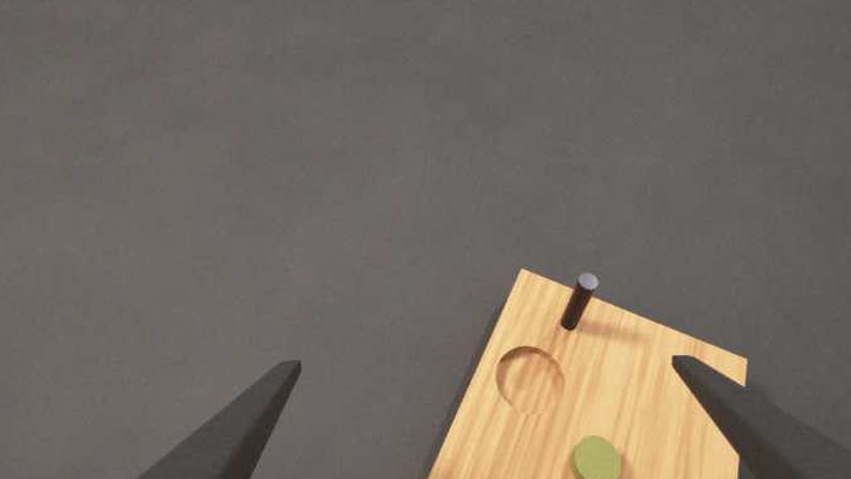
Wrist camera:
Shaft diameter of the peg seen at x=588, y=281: 0.7 cm
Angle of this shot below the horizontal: 54°
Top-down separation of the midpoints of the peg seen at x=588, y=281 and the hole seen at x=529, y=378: 3.2 cm
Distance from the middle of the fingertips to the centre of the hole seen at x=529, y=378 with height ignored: 3.0 cm
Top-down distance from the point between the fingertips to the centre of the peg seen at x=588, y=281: 6.1 cm
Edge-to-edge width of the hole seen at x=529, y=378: 2.8 cm
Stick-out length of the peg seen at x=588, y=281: 3.5 cm
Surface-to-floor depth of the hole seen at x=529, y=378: 0.6 cm
